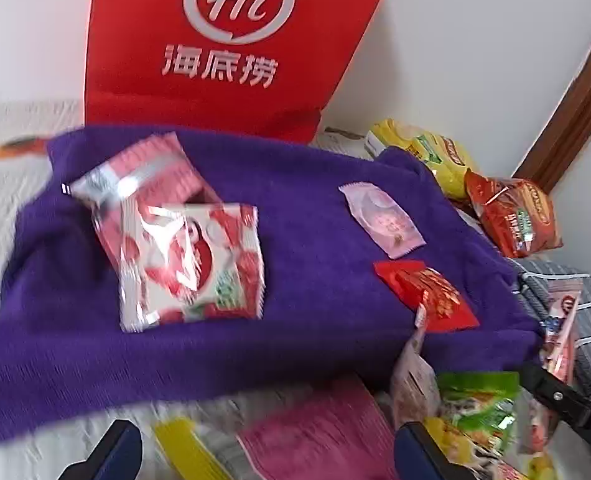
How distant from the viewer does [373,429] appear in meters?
0.14

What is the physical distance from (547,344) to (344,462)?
0.608 ft

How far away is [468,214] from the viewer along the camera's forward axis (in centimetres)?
46.8

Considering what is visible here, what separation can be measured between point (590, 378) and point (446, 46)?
17.09 inches

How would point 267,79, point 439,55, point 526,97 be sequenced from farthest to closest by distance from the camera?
point 526,97 > point 439,55 > point 267,79

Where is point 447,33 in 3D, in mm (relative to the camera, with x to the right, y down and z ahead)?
(205, -291, 436)

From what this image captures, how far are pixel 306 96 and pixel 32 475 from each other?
35.0 cm

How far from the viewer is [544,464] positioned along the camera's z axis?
0.642 ft

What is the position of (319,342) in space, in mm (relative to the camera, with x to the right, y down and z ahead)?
(11, 46, 170)

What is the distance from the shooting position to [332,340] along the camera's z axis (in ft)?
0.57

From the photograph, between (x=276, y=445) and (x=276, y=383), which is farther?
(x=276, y=383)

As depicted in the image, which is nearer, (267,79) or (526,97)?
(267,79)

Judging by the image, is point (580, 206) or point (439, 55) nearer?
point (439, 55)

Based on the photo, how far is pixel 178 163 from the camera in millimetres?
210

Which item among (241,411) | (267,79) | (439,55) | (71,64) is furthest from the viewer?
(439,55)

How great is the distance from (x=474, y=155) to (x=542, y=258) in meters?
0.21

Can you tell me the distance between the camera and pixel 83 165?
227 mm

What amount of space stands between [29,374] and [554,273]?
0.49m

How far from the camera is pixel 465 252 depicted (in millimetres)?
313

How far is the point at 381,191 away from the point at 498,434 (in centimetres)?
23.4

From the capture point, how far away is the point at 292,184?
0.33 metres

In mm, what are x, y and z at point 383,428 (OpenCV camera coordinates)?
(39, 78, 145)

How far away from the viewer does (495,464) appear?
13.1 centimetres
